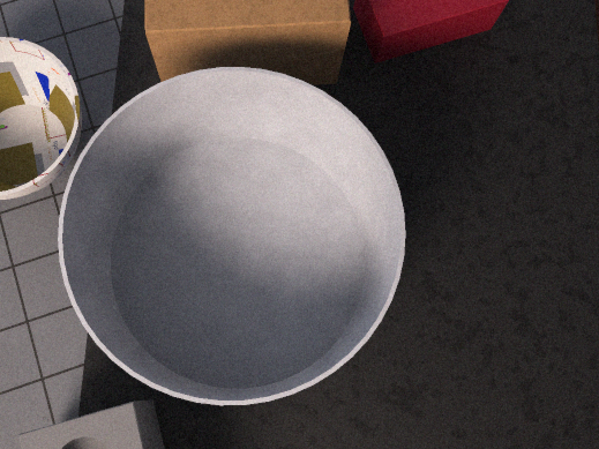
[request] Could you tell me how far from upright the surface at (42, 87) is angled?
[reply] 26°
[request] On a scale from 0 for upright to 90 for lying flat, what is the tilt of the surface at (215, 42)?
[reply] 0°
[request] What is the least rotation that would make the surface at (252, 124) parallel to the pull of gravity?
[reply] 6°
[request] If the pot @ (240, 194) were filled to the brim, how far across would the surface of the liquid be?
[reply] 6 inches
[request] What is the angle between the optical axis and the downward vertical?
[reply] 14°
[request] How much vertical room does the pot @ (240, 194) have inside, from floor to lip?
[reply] 3 inches
